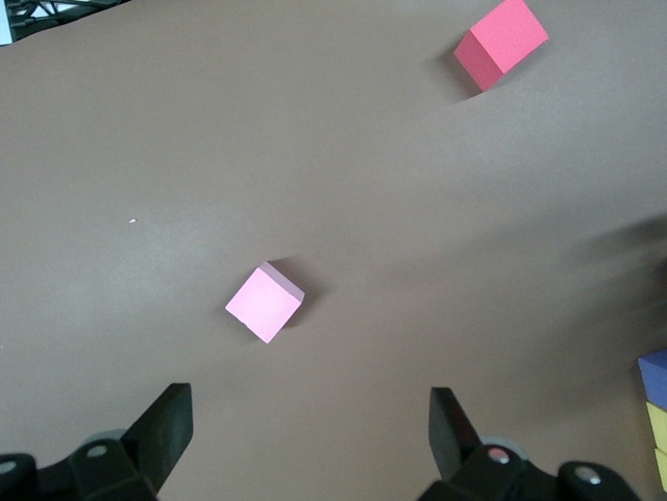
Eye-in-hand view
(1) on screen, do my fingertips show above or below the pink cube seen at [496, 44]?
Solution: Below.
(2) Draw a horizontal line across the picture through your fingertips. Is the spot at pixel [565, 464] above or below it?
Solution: Below.
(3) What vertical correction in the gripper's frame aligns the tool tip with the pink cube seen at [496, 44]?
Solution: Up by 260 millimetres.
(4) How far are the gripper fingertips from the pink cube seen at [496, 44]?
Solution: 421 millimetres.
